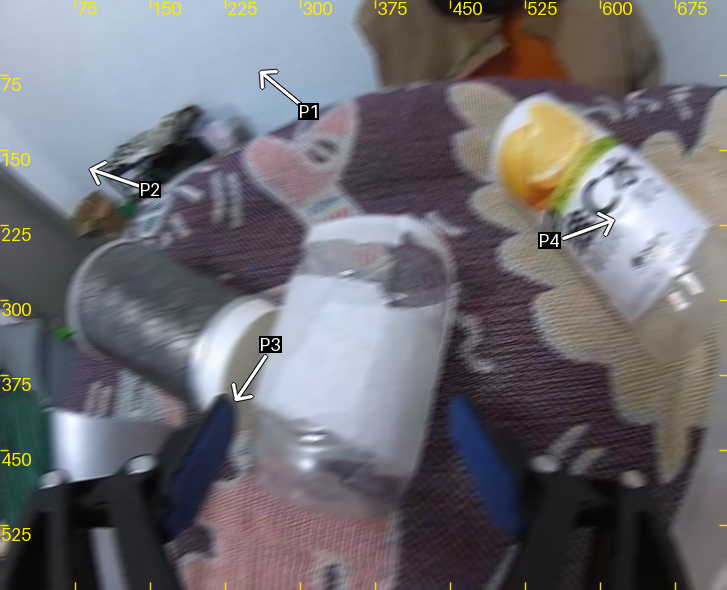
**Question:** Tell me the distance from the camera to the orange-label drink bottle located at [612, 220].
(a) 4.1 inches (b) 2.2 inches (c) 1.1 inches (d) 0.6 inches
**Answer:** a

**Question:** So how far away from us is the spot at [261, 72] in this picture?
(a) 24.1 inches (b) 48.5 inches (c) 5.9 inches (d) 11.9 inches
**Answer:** b

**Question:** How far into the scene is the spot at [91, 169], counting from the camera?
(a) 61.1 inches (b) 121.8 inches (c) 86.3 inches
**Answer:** a

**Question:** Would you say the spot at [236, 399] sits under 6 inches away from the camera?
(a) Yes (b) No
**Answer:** a

